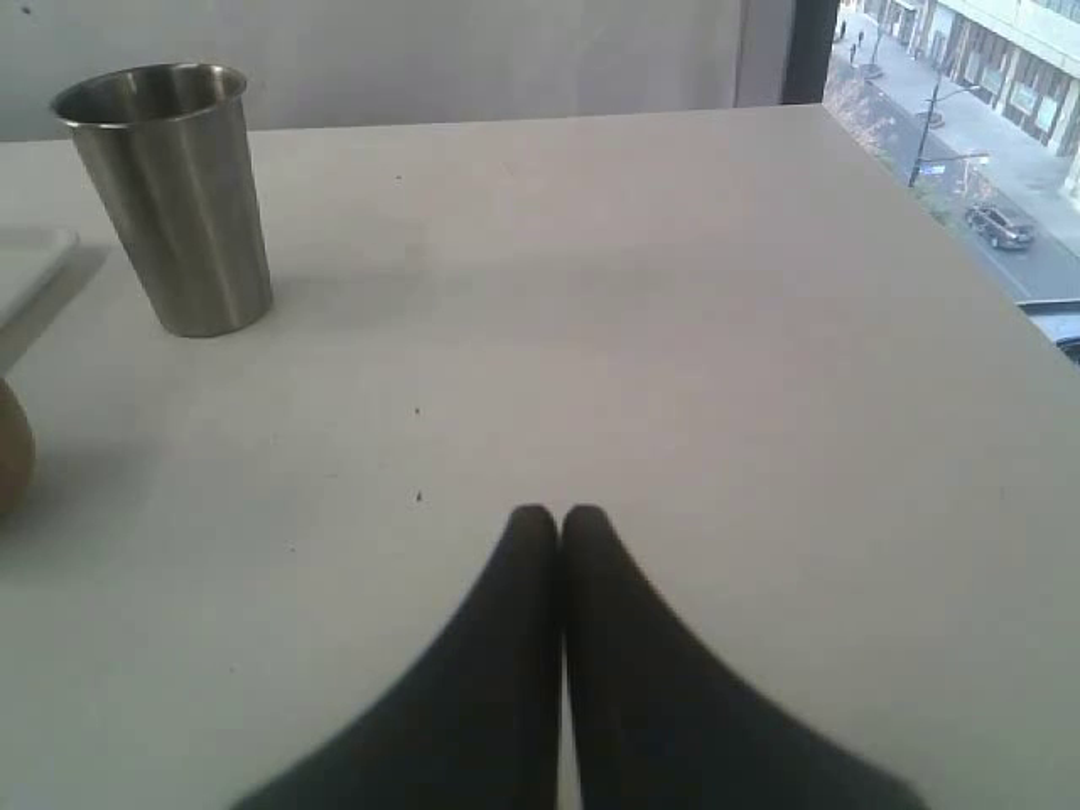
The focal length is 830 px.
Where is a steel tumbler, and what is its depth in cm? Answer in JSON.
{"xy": [159, 134], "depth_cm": 35.9}
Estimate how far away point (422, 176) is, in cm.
61.8
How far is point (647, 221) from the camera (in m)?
0.549
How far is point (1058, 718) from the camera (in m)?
0.254
